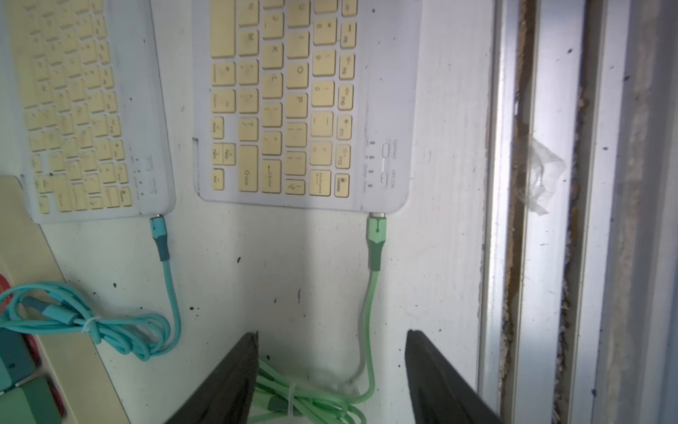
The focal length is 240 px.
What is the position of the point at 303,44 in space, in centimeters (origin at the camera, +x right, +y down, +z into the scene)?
(-2.0, -9.6, 14.9)

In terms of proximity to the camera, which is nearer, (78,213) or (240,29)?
(240,29)

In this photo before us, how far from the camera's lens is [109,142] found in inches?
7.36

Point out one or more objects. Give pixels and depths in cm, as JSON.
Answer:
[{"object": "green plug", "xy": [376, 235], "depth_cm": 14.9}, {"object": "metal rail", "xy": [551, 220], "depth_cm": 13.4}, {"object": "teal plug", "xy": [160, 235], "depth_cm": 18.3}]

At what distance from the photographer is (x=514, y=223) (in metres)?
0.138

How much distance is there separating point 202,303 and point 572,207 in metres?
0.252

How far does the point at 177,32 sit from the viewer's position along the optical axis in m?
0.164

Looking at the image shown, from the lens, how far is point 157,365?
20.2cm

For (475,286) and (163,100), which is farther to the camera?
(163,100)

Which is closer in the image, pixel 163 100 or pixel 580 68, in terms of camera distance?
pixel 580 68

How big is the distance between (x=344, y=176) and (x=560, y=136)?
0.121m

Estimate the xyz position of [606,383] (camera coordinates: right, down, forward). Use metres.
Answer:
(0.154, 0.093, 0.135)

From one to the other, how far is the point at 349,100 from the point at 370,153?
0.109ft

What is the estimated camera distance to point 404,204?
0.146 metres

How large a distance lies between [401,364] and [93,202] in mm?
268

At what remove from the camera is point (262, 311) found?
176 mm

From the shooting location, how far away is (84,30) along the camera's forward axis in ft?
0.589

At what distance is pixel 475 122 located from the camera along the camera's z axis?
13.7 centimetres
